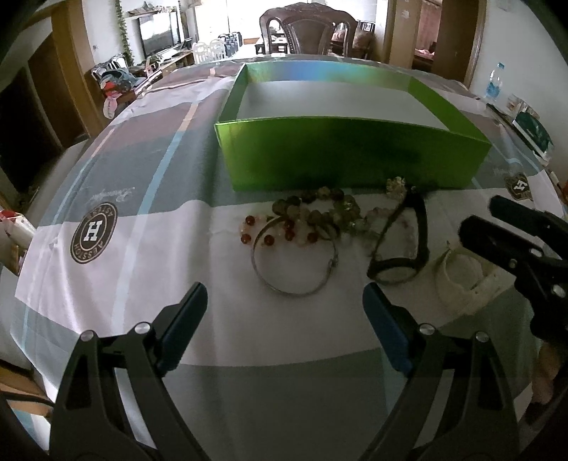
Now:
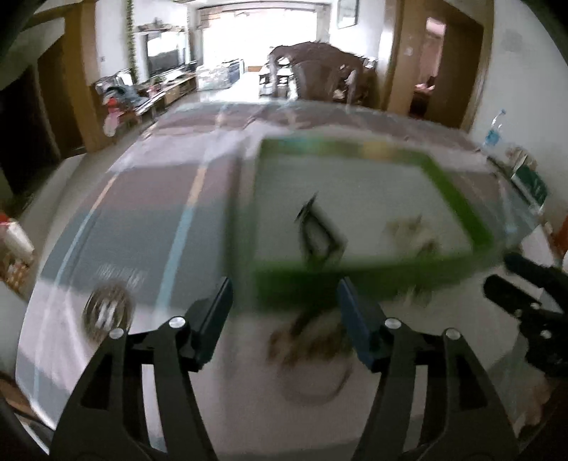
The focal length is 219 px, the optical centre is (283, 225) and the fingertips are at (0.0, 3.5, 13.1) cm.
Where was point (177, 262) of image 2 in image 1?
[163, 173]
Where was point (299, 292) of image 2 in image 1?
[273, 168]
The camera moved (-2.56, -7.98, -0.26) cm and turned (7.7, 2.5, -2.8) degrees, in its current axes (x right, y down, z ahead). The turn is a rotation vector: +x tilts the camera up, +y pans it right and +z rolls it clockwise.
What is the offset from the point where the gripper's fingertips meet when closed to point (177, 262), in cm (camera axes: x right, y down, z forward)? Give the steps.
In image 1: (163, 173)
Lens distortion: too large to triangulate
Depth by eye ≈ 22.2 cm
Right of the camera ≈ -11.9 cm
Down from the camera ≈ 4.2 cm
Offset = (right, down, depth) - fingertips = (-11.9, 4.2, 22.2) - (0.0, 3.5, 13.1) = (-11.9, 0.7, 9.1) cm
Would closing now pinch that exact spot? no
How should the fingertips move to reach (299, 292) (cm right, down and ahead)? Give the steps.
In image 1: (273, 168)
Lens distortion: small
Without the rotation = (273, 168) rotated by (-7.7, -2.5, 2.8) degrees = (266, 198)
Shift in y = 198 - 292 = -94 px
Pixels from centre = 198 - 225 = -27 px
Depth = (focal length × move down - pixels from centre × move ahead) / shift = (219 × (-7.98) - (-27) × (-0.26)) / (-94) = (-1747.62 - 7.02) / (-94) = -1754.64 / (-94) = 18.7 cm
Right of the camera ≈ 1.4 cm
Down from the camera ≈ 6.0 cm
Offset = (right, down, depth) - fingertips = (1.4, 6.0, 18.7) - (0.0, 3.5, 13.1) = (1.4, 2.5, 5.6) cm
Would closing now pinch that exact spot? no
